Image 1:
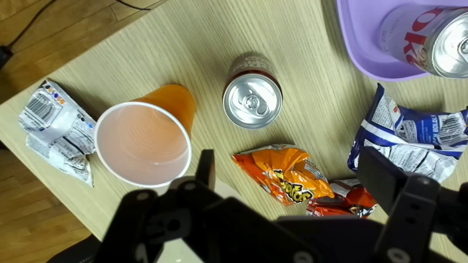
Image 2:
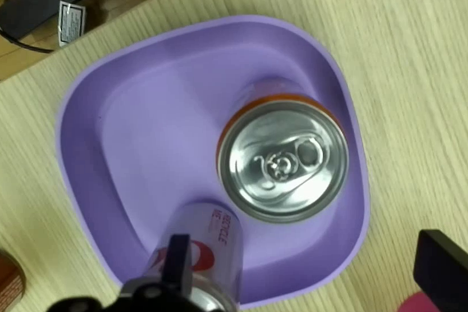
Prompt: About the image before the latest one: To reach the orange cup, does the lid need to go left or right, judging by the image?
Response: left

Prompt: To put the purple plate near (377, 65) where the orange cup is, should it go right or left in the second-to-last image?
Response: left

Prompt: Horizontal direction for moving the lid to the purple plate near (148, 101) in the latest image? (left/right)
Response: left

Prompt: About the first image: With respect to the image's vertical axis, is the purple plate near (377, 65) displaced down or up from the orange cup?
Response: up

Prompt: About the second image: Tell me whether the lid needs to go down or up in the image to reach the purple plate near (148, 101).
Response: up

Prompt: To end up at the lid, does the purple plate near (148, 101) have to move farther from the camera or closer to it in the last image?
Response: closer

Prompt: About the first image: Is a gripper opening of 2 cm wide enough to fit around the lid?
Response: no

